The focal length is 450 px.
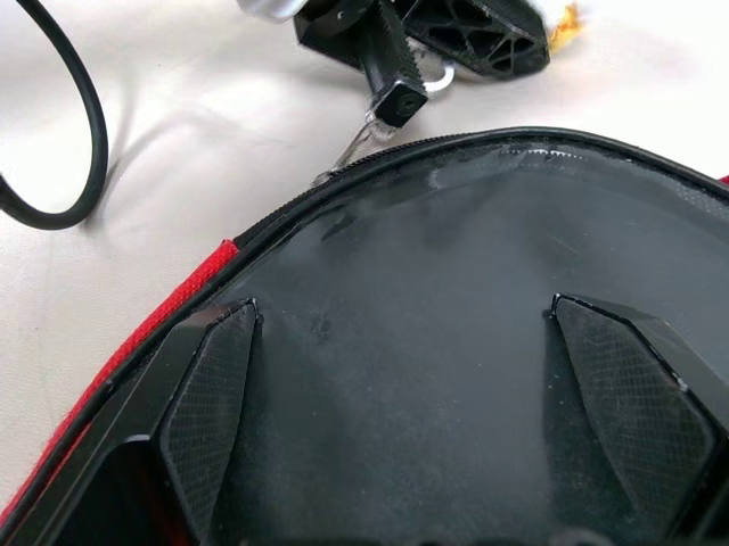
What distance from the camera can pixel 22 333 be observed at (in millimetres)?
116

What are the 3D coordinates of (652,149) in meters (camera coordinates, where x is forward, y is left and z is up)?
(0.152, -0.100, 0.042)

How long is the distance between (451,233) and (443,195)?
1.2 cm

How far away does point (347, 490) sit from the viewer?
0.086 meters

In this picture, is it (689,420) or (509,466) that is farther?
(509,466)

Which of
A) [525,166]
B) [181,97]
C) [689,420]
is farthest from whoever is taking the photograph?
[181,97]

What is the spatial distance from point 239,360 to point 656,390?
2.79 inches

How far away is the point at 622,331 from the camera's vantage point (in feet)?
0.251

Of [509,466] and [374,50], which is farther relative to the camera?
[374,50]

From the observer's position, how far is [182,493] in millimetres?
63

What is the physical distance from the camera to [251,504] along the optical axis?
0.081 meters

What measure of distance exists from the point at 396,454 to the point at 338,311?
0.034 meters

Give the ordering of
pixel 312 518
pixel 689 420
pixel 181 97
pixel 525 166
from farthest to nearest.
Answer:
pixel 181 97, pixel 525 166, pixel 312 518, pixel 689 420

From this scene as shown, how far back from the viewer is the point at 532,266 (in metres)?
0.114

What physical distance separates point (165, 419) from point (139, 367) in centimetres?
3.0

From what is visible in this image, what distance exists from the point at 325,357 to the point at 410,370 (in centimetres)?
1.9

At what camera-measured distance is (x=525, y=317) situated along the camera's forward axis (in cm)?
10.7

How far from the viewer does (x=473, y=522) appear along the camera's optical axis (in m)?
0.083

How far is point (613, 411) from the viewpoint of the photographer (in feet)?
0.253

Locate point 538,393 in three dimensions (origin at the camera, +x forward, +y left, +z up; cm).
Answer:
(9.6, -3.8, -2.6)

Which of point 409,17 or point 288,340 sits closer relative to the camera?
point 288,340

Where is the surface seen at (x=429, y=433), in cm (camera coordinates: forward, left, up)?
(9.2, -1.5, -3.3)

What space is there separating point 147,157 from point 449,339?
0.121m
